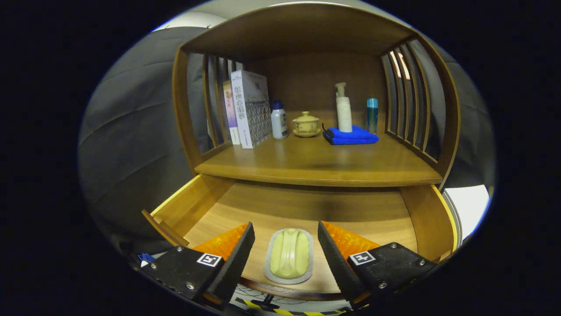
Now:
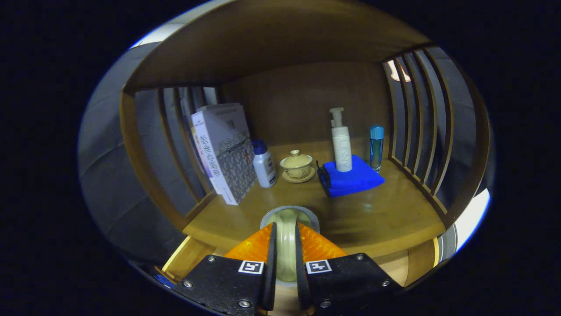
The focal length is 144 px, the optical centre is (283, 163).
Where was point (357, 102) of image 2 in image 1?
[358, 82]
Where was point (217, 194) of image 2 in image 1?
[232, 144]
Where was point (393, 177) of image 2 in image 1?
[388, 141]
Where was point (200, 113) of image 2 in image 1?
[239, 71]
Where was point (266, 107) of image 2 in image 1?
[284, 81]
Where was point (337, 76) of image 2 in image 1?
[343, 62]
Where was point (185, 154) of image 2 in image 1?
[214, 104]
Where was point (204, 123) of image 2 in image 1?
[241, 78]
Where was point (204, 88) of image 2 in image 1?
[236, 62]
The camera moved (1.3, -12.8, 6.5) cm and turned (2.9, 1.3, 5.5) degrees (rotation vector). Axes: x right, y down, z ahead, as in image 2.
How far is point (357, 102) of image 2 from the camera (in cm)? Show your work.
In image 1: (358, 82)
Lens distortion: too large to triangulate
Estimated depth ~ 33.1 cm
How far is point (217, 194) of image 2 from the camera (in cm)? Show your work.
In image 1: (232, 144)
Lens distortion: too large to triangulate
Estimated depth ~ 36.8 cm
